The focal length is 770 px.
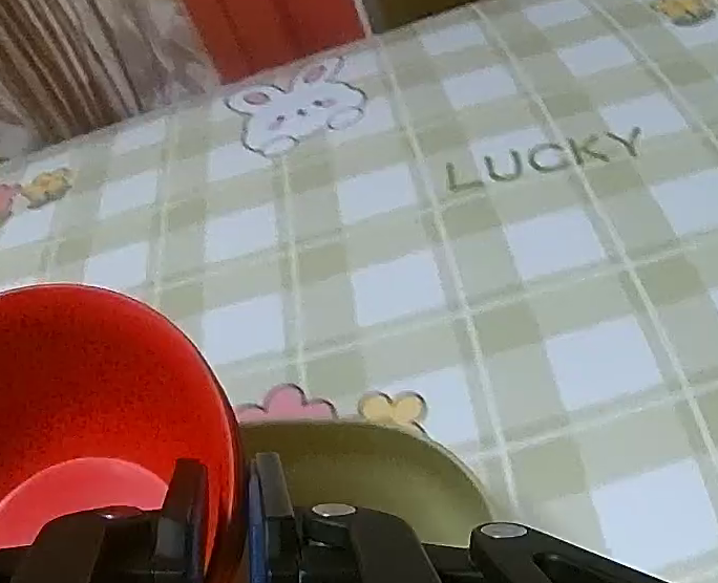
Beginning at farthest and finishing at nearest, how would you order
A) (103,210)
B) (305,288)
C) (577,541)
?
1. (103,210)
2. (305,288)
3. (577,541)

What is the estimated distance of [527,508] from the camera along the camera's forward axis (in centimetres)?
23.6

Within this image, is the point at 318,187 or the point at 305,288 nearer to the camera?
the point at 305,288

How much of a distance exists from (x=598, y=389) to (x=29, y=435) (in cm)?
18.0

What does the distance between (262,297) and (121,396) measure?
158 mm

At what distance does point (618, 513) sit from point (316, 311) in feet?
0.48

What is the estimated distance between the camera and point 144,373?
16.7 centimetres

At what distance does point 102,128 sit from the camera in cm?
53.8

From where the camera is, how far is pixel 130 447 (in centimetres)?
18.2

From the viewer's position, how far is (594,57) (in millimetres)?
390

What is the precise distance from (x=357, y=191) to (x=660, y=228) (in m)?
0.14

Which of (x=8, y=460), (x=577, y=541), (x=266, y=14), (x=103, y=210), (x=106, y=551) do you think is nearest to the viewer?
(x=106, y=551)

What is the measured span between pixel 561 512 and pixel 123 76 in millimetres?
417

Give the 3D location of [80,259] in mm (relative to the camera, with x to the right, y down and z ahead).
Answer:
(-143, -17, 387)

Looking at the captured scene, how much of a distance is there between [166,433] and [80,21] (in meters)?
0.39

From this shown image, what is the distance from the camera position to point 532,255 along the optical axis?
1.010 feet

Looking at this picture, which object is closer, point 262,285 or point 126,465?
point 126,465

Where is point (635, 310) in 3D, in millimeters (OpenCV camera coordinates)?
(102, 7, 276)

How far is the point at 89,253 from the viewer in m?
0.39

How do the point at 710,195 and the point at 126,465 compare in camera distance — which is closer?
the point at 126,465

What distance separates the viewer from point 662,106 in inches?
13.72

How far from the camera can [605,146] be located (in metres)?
0.34

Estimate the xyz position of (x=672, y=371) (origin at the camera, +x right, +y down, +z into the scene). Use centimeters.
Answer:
(10.8, 2.7, 25.4)
